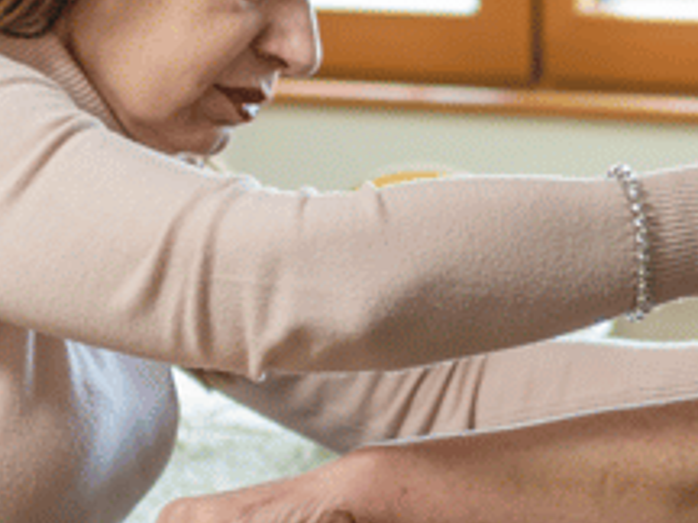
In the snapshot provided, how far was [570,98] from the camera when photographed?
292cm

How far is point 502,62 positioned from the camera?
10.2 feet

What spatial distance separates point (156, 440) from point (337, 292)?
368mm

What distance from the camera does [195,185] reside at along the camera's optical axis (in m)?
1.01

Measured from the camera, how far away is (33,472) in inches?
46.7

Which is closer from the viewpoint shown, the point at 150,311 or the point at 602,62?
the point at 150,311

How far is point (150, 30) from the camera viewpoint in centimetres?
120

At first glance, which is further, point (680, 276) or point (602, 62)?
point (602, 62)

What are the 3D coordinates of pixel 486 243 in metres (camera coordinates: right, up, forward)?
(0.06, 0.01, 0.99)

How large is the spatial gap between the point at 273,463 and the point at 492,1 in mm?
1157

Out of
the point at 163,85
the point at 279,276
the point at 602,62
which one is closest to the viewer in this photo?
the point at 279,276

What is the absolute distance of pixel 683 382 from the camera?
58.4 inches

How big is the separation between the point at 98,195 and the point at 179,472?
110 cm

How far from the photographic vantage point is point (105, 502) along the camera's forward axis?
4.15 ft

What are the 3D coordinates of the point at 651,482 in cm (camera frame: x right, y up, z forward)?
(16, -12, 113)

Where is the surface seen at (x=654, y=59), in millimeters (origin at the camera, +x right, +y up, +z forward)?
(417, 279, 2981)

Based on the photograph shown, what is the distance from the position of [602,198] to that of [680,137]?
183cm

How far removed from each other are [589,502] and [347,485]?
125 mm

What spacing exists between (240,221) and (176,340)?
2.4 inches

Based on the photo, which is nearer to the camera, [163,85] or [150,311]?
[150,311]

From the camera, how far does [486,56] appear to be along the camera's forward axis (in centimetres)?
311

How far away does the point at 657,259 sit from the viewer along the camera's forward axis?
1.01 meters

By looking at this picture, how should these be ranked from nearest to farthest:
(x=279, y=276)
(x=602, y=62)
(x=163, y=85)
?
(x=279, y=276) → (x=163, y=85) → (x=602, y=62)
